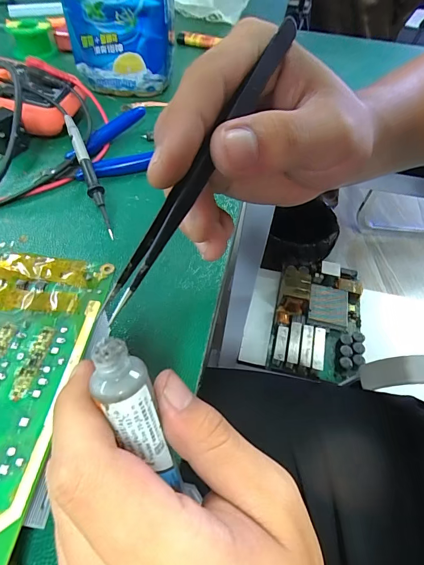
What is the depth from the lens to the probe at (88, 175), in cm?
27.5
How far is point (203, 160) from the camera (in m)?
0.116
